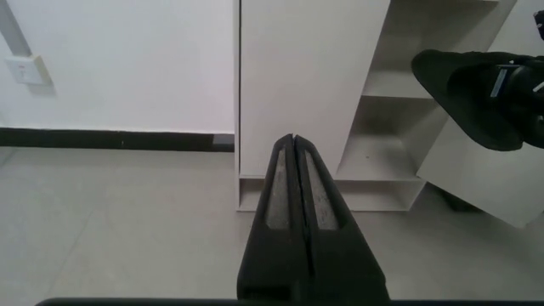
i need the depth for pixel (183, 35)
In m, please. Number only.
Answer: 0.615
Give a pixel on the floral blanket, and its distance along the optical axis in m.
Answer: not in view
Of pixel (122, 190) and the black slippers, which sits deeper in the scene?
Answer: pixel (122, 190)
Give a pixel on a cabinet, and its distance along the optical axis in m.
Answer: (306, 84), 0.455 m
